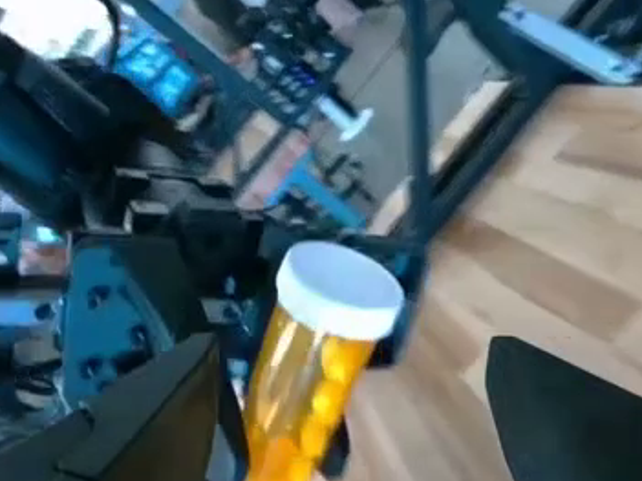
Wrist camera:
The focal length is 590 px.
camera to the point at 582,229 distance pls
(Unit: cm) about 50.8 centimeters
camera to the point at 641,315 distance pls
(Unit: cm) about 40.8 centimeters
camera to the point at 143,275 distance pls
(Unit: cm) about 17.1 centimeters
